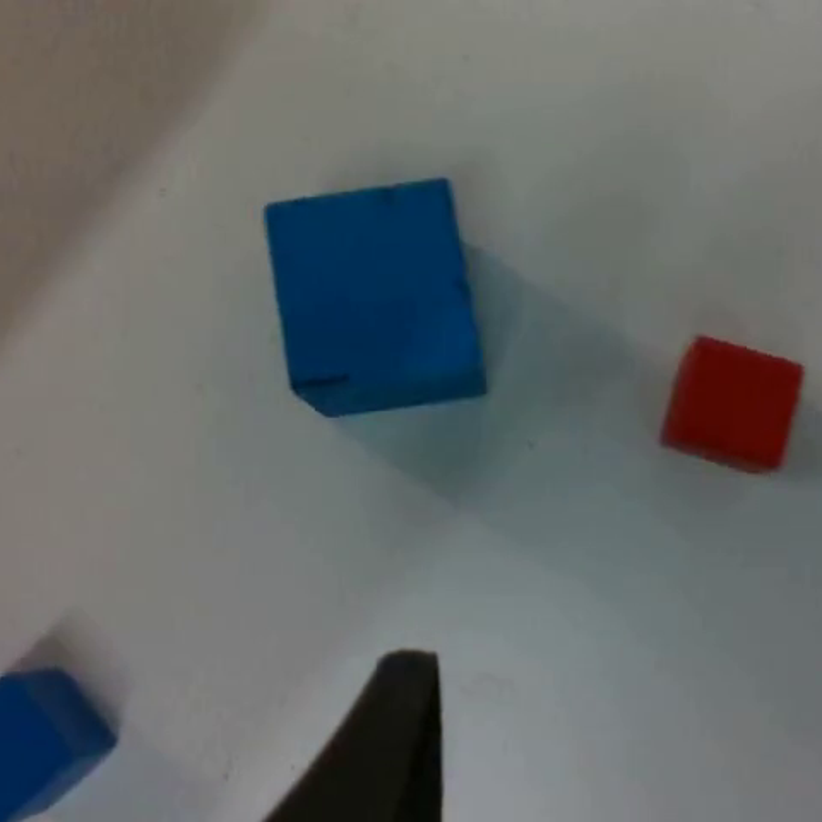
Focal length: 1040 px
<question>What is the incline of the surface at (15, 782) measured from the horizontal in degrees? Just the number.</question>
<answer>3</answer>
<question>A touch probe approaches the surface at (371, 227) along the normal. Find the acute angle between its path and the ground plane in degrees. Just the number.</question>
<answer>89</answer>
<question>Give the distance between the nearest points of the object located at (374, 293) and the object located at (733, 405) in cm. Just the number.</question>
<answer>5.0</answer>
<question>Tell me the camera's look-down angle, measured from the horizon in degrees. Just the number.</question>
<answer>79</answer>
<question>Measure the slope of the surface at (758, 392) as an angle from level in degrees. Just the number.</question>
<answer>2</answer>
